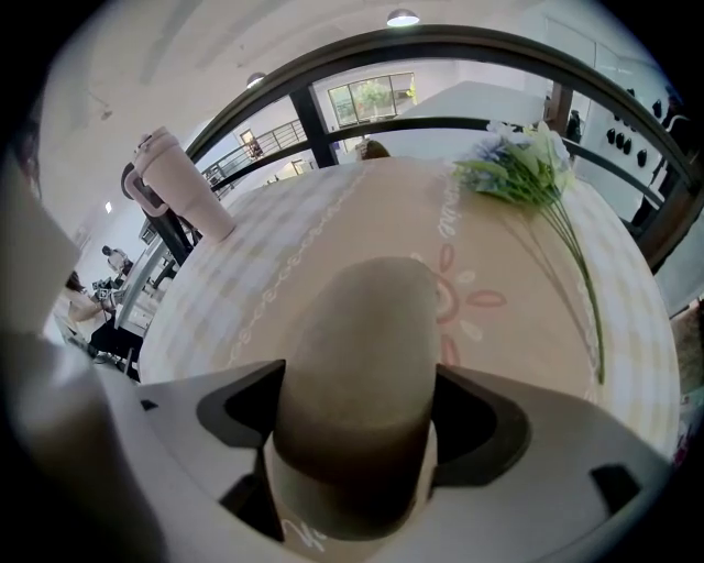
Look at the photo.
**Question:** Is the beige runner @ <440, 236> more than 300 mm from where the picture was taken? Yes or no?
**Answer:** No

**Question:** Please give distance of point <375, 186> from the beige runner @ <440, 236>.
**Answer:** 14.8 cm

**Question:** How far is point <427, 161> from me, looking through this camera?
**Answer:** 26.3 cm

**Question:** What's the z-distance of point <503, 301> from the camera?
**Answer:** 11.0 cm

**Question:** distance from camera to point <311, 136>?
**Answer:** 37.1 cm

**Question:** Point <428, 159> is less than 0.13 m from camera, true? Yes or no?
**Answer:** No

